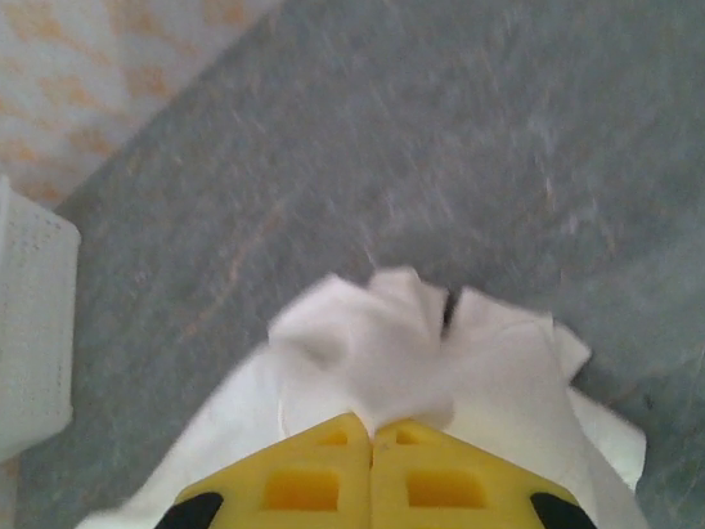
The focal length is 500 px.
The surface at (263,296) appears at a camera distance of 44.2 cm.
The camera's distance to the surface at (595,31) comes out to 29.9 cm.
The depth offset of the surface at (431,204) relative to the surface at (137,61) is -22.2 cm.
